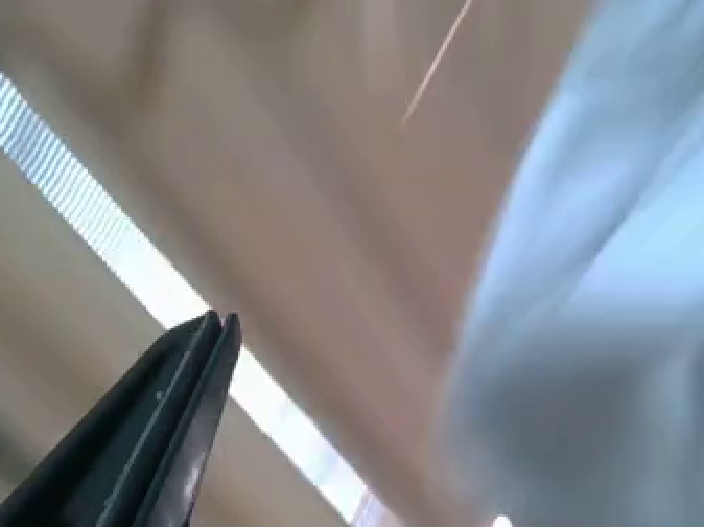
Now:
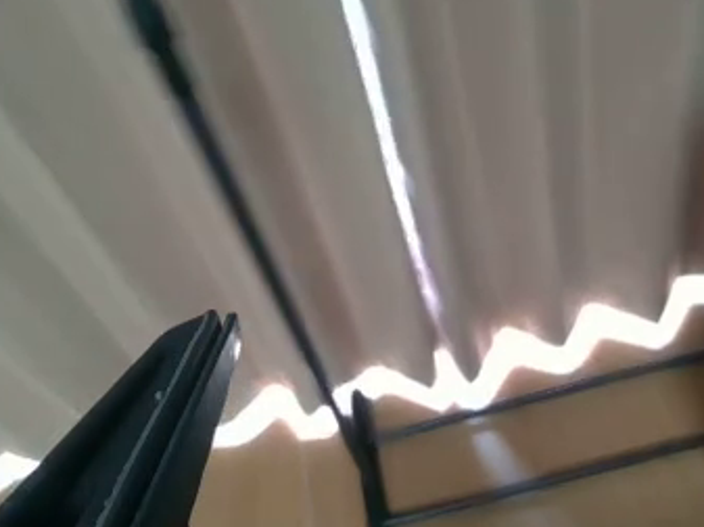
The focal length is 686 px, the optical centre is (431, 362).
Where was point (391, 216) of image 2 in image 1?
[312, 479]
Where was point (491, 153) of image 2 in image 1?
[386, 387]
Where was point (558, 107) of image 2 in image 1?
[431, 324]
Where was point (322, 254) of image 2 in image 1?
out of view
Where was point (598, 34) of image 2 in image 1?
[438, 252]
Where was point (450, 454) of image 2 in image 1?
out of view
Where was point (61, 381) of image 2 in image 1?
out of view
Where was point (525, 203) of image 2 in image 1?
[440, 417]
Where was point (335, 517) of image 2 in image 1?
out of view
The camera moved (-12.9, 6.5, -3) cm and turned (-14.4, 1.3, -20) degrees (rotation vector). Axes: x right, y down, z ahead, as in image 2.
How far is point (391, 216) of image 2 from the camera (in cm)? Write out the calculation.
Same point in image 1: (312, 479)
Lens distortion: small
With the camera's turn undone = (312, 479) rotated by (14.4, -1.3, 20) degrees = (294, 258)
Parallax in x = 294 - 391 = -97 px
Pixels from centre = 294 - 431 = -137 px
Depth = (focal length * move right - pixels from centre * move ahead) / parallax = (686 * (-12.9) - (-137) * (-3)) / (-97) = (-8849.4 - 411) / (-97) = -9260.4 / (-97) = 95.5 cm
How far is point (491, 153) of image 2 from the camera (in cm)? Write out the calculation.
Same point in image 1: (386, 387)
Lens distortion: small
With the camera's turn undone = (386, 387) rotated by (14.4, -1.3, 20) degrees = (394, 195)
Parallax in x = 394 - 491 = -97 px
Pixels from centre = 394 - 431 = -37 px
Depth = (focal length * move right - pixels from centre * move ahead) / parallax = (686 * (-12.9) - (-37) * (-3)) / (-97) = (-8849.4 - 111) / (-97) = -8960.4 / (-97) = 92.4 cm
